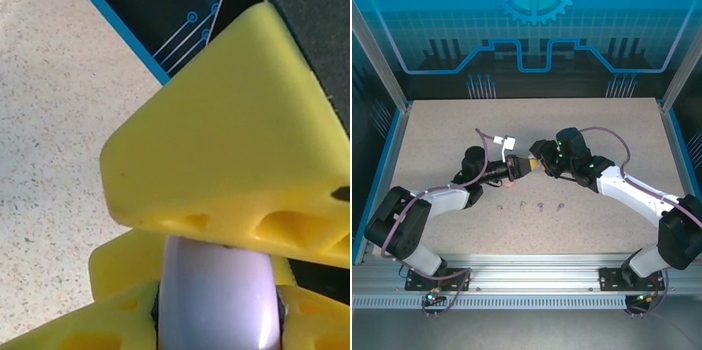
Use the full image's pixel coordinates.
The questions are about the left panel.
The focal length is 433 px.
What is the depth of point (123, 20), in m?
0.74
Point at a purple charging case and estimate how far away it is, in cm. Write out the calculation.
Position in the image: (222, 341)
Edge pixels: (157, 326), (280, 326)
Apparent span = 280 − 157 = 123 px
Real span ≈ 1.9 cm
Distance from the camera = focal length × real span ÷ apparent span = 433 × 1.9 ÷ 123 = 6.7 cm
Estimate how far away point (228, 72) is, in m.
0.07
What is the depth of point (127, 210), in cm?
6.5
